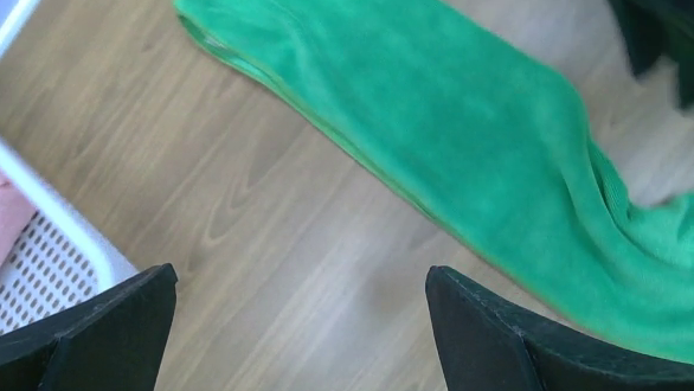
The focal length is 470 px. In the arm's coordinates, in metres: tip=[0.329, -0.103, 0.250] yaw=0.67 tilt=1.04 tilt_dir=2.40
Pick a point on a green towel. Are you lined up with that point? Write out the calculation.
Green towel: pixel (471, 128)
Spot straight below the gripper: (386, 279)
Error right in the picture: about 0.071 m
Error up in the picture: about 0.117 m
Picture right, in the arm's axes = (cos(yaw), sin(yaw)) = (cos(0.67), sin(0.67)) = (0.784, 0.621)
Picture up, in the arm's axes = (-sin(yaw), cos(yaw)) = (-0.621, 0.784)
Move = error right * picture right + error up * picture up = 0.071 * (0.784, 0.621) + 0.117 * (-0.621, 0.784) = (-0.017, 0.136) m
Goal = tip + move = (0.329, -0.103) + (-0.017, 0.136) = (0.312, 0.033) m
Length of the move = sqrt((-0.017)^2 + 0.136^2) = 0.137 m
Lined up (within 0.02 m)? 0.137 >= 0.02, so no
